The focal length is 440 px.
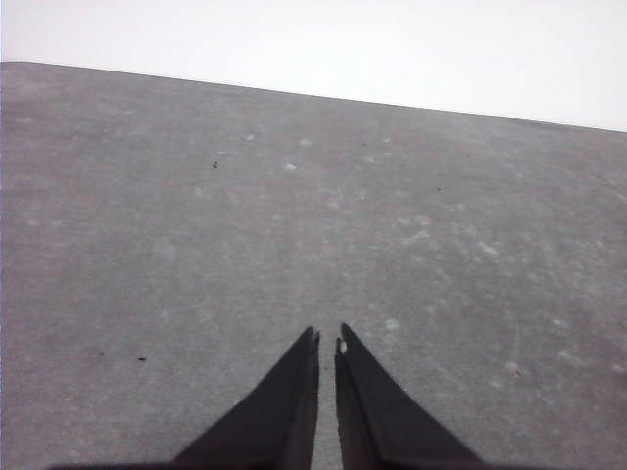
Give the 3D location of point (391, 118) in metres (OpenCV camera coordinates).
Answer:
(0.098, -0.174, 0.669)

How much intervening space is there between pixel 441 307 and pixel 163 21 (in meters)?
0.575

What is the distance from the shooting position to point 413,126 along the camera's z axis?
0.651 m

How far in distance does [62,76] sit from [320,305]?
553mm

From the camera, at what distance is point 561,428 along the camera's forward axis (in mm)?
248

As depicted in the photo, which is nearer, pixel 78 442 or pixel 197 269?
pixel 78 442

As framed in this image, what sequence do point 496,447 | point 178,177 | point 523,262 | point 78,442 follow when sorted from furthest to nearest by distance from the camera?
point 178,177 → point 523,262 → point 496,447 → point 78,442

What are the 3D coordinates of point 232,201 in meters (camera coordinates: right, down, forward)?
(-0.084, -0.030, 0.402)

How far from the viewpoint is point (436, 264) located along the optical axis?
1.193 feet

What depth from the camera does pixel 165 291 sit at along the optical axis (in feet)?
0.960

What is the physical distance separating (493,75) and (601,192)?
0.278m

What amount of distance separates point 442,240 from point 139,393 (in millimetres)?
271

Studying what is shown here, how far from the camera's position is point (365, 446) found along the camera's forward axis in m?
0.077

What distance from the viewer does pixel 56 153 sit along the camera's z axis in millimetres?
429

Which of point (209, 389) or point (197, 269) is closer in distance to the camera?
point (209, 389)

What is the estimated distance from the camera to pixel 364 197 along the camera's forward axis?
0.447m

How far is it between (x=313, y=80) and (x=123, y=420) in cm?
59.6

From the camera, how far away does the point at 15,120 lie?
0.478 meters

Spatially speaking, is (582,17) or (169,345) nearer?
(169,345)

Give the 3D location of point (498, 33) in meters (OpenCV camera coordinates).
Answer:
(0.262, -0.306, 0.683)

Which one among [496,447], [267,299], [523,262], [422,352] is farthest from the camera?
[523,262]

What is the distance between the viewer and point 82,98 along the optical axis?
561mm

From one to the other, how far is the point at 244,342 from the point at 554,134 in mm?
651
